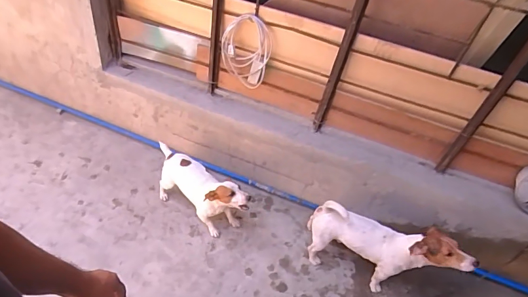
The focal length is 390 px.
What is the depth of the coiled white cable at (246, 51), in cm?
163.6
